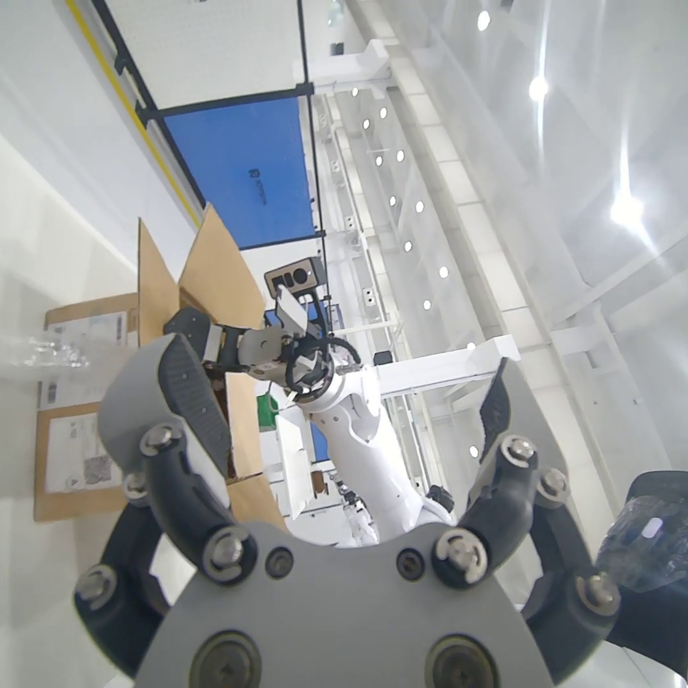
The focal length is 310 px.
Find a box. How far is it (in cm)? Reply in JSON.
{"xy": [215, 283], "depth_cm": 44.3}
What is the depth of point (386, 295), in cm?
713.7
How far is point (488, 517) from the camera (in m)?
0.066
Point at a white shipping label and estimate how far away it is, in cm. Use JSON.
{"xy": [79, 464], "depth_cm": 30.9}
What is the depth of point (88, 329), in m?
0.352
